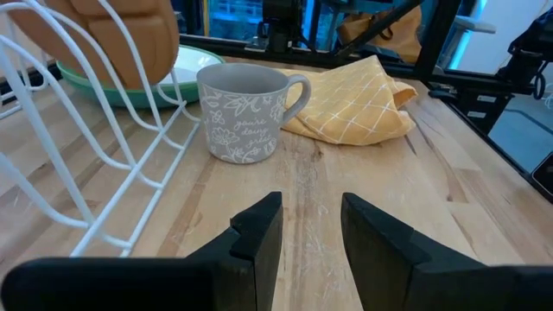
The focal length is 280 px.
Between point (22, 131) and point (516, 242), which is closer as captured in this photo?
point (516, 242)

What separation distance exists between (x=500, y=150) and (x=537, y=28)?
406 millimetres

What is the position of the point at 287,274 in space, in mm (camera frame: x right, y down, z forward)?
(7, 93, 222)

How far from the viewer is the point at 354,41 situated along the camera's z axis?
0.67m

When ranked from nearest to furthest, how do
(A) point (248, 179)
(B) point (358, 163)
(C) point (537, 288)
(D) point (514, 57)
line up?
(C) point (537, 288), (A) point (248, 179), (B) point (358, 163), (D) point (514, 57)

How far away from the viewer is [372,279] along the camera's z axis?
0.248 ft

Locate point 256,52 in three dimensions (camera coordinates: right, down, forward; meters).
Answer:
(-0.057, -0.266, 0.702)

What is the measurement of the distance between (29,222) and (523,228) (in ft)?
1.55

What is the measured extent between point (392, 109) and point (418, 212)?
132mm

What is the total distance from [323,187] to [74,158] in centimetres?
28.3

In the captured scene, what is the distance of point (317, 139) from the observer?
399 millimetres

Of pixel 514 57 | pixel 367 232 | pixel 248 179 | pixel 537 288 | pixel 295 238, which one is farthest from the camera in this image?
pixel 514 57

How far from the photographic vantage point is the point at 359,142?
15.04 inches

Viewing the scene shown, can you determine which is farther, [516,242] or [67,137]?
[67,137]

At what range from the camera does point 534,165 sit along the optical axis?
15.44 inches

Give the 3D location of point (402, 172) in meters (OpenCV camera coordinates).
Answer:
(0.156, 0.018, 0.351)

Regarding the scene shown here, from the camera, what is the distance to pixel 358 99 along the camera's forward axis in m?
0.38

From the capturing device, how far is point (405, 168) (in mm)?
361

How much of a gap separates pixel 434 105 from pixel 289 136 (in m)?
0.34

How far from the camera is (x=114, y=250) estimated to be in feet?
0.74

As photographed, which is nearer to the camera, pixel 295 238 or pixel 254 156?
pixel 295 238

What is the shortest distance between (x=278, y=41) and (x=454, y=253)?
0.69m

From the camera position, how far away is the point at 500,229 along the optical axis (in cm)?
28.5
